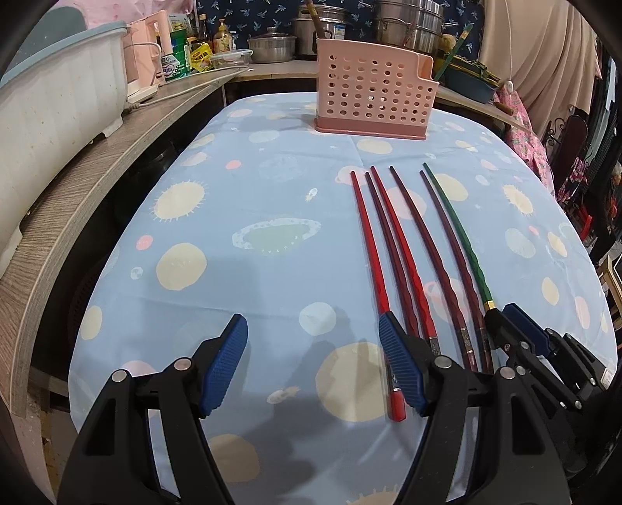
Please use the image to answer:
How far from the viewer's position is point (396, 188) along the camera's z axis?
0.242 meters

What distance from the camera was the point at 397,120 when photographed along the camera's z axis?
0.306 meters

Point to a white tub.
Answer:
(58, 101)

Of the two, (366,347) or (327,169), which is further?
(327,169)

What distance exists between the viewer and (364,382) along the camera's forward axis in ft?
0.419

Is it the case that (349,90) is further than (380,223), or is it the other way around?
(349,90)

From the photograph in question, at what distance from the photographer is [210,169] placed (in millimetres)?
262

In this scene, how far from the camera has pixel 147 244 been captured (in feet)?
0.625

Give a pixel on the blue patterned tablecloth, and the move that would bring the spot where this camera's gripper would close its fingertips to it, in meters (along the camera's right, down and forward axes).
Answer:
(271,202), offset (-0.038, -0.082, 0.093)

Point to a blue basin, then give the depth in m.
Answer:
(470, 83), 0.548 m

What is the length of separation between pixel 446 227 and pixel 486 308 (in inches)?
3.49

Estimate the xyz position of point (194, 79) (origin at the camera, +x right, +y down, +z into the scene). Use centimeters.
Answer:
(-29.7, -43.9, 43.4)

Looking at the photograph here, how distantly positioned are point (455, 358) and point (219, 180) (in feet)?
0.925

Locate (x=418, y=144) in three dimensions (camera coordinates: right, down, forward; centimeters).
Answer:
(16.4, -16.5, 31.4)

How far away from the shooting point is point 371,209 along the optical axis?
0.220 metres

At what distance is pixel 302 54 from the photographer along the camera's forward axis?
0.700m

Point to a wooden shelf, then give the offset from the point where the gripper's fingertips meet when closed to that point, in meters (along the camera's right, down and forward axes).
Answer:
(116, 155), offset (-0.221, -0.144, 0.056)

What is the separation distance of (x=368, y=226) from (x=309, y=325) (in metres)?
0.101

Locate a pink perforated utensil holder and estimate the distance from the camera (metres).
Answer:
(373,93), 0.273 metres

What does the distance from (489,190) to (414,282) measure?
0.215 metres

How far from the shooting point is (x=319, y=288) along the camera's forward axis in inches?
6.64

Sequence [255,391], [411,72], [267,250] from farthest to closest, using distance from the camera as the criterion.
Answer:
1. [411,72]
2. [267,250]
3. [255,391]
